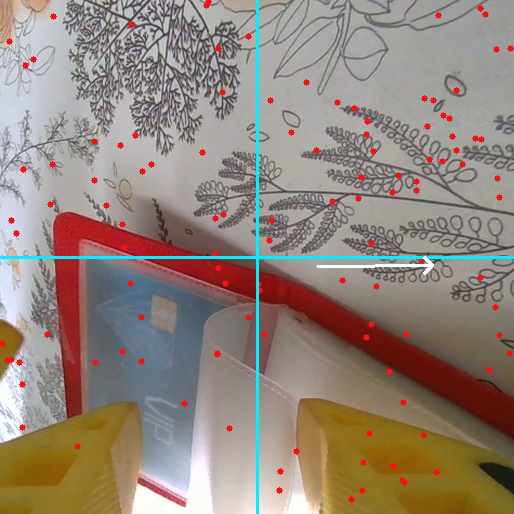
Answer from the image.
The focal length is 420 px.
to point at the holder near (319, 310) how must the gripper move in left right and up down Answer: right 0.025 m and up 0.016 m
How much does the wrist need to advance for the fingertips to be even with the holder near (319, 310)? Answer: 0.020 m
